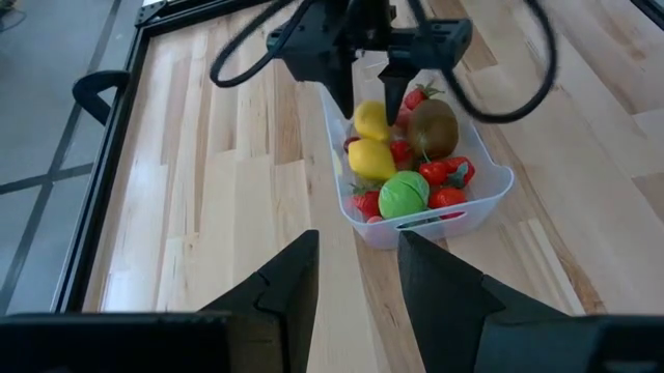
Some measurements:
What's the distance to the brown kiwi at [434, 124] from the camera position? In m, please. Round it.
approximately 0.33 metres

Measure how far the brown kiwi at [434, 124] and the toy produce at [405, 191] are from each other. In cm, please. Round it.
approximately 8 centimetres

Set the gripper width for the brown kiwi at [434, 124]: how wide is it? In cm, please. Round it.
approximately 5 centimetres

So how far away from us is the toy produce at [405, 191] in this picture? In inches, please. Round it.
approximately 12 inches

